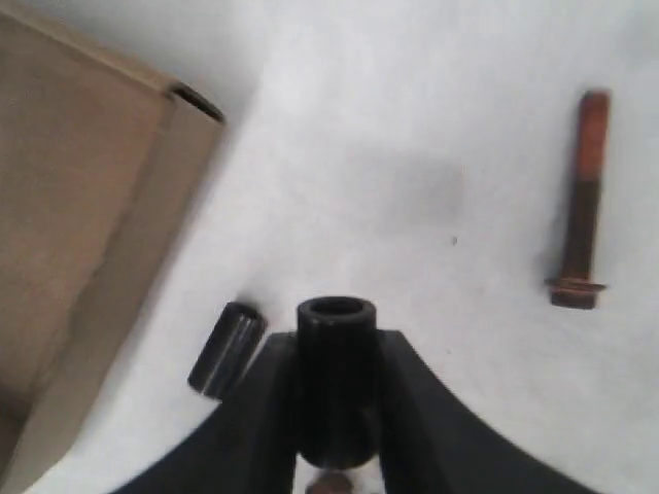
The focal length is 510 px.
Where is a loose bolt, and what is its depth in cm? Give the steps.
Pixel: (583, 201)
Edge pixels: (575, 308), (581, 98)
Size in pixels = sqrt((581 - 575)**2 + (308 - 98)**2) = 210 px
Physical size ~ 8.6 cm
Distance = focal length * physical size / size in pixels = 510 * 8.6 / 210 = 20.9 cm
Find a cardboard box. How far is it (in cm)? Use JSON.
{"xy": [93, 197], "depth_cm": 22.6}
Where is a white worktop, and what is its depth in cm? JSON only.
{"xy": [432, 124], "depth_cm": 21.4}
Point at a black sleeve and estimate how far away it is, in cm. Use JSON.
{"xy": [337, 396], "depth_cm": 10.1}
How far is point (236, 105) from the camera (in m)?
0.217
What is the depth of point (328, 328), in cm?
10.0
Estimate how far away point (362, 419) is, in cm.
10.3
